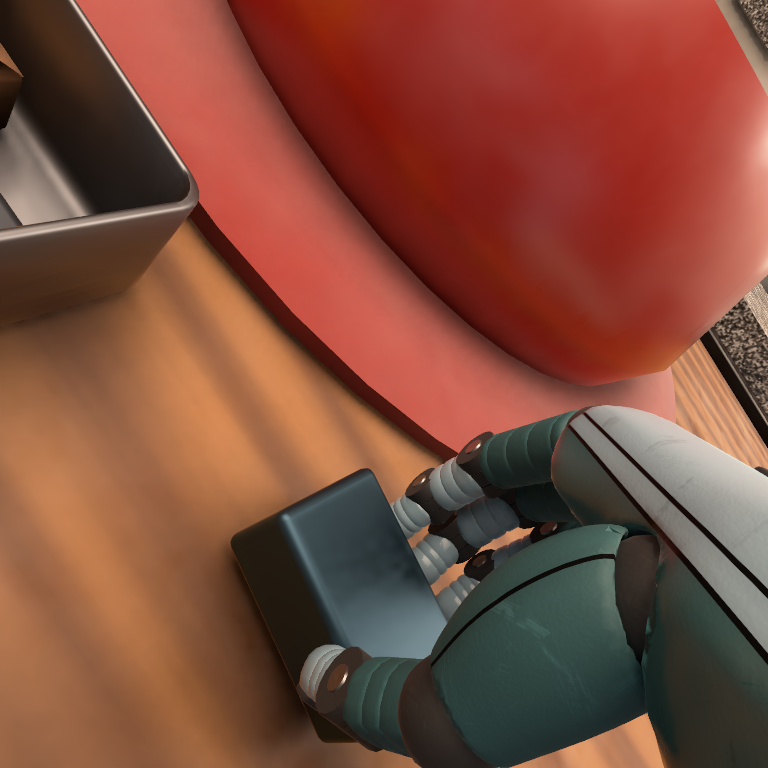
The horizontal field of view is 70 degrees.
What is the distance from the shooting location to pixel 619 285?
25.9cm

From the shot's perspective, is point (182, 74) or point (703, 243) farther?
point (703, 243)

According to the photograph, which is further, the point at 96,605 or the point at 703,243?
the point at 703,243

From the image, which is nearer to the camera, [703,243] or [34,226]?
[34,226]

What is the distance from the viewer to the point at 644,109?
0.214m

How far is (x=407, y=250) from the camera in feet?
0.843

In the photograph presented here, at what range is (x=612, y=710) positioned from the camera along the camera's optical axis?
0.071 meters

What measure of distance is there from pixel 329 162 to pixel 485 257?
8.2cm

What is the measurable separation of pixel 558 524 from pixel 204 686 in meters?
0.103

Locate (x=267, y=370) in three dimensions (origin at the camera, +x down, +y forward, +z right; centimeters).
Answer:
(-0.5, 19.5, -4.1)

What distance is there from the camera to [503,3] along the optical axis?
20.3cm

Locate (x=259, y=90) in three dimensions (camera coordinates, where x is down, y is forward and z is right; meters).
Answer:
(-0.128, 0.240, -0.054)

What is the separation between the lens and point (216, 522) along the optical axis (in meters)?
0.158

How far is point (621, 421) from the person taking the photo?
0.333ft

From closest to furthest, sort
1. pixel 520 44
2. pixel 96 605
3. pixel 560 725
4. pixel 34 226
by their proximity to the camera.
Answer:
pixel 560 725 < pixel 34 226 < pixel 96 605 < pixel 520 44

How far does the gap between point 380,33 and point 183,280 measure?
4.88 inches

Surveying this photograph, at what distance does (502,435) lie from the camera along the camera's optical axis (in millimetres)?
142

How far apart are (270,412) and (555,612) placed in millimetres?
132

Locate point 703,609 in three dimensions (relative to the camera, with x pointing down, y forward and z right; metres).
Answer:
(0.024, 0.060, 0.035)

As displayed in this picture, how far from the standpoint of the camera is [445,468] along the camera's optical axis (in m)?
0.155

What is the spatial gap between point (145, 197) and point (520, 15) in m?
0.152

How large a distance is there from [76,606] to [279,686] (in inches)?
2.29

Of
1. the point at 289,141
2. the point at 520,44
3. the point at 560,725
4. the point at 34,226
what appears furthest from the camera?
the point at 289,141
